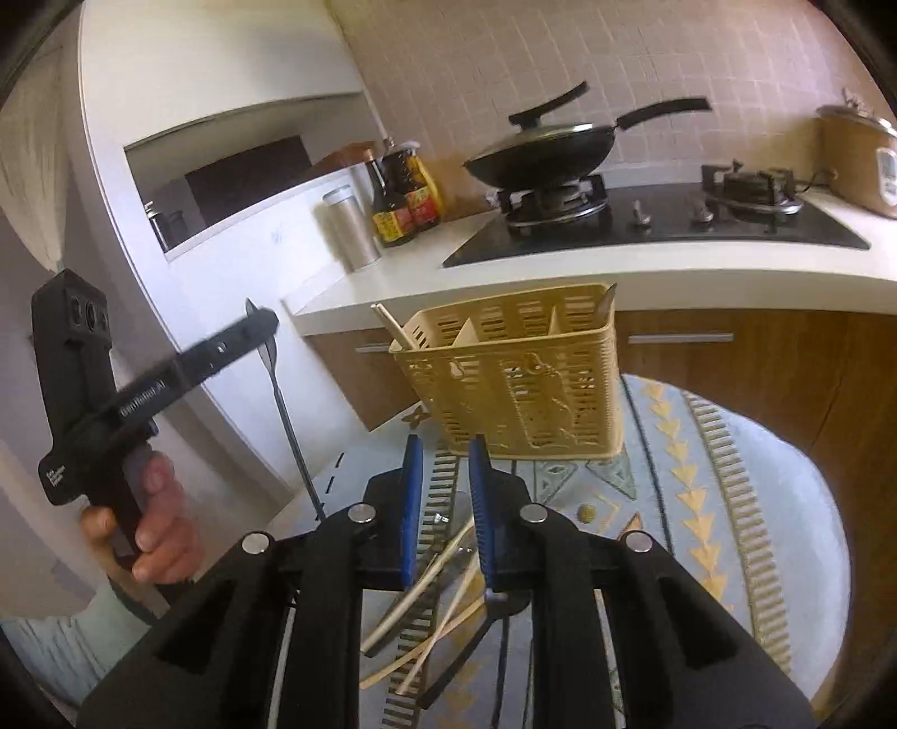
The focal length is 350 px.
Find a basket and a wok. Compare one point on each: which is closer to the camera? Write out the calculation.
Basket: at (521, 370), depth ≈ 25.8 cm
Wok: at (540, 155), depth ≈ 46.1 cm
Compare the depths: 25.8 < 46.1
Closer: basket
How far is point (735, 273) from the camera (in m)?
0.267
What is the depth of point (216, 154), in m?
0.698
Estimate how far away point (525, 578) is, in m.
0.066
